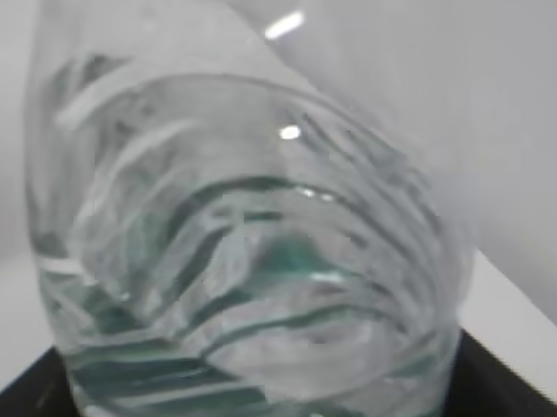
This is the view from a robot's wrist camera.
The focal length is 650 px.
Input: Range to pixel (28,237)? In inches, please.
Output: 8.9 in
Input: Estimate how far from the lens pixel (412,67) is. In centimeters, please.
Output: 36.4 cm
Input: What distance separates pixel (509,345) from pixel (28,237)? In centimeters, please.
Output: 22.4 cm
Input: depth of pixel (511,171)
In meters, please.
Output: 0.361 m
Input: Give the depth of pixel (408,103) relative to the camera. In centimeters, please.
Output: 36.6 cm
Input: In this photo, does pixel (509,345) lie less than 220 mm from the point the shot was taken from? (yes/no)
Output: no
